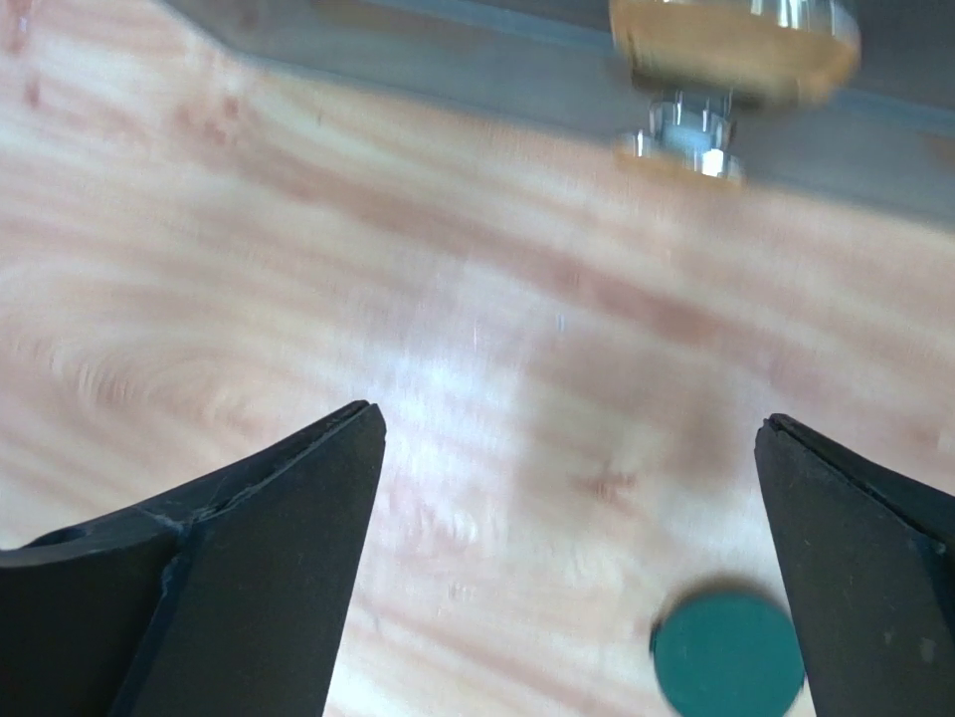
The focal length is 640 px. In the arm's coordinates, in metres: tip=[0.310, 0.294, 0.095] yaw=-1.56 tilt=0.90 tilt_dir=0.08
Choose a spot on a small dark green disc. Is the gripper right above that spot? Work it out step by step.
Small dark green disc: at (724, 640)
Where the gripper would land: (590, 408)
Gap right in the image: about 0.045 m
Gap up in the image: about -0.078 m
Image right, in the arm's axes = (cos(yaw), sin(yaw)) = (cos(-1.56), sin(-1.56)) = (0.011, -1.000)
Image up, in the arm's axes = (-sin(yaw), cos(yaw)) = (1.000, 0.011)
Move = gap right * image right + gap up * image up = 0.045 * (0.011, -1.000) + (-0.078) * (1.000, 0.011) = (-0.078, -0.046) m
New position = tip + move = (0.310, 0.294) + (-0.078, -0.046) = (0.232, 0.248) m
Length of the move = sqrt((-0.078)^2 + (-0.046)^2) = 0.091 m
Lined up (within 0.02 m)? 0.091 >= 0.02, so no
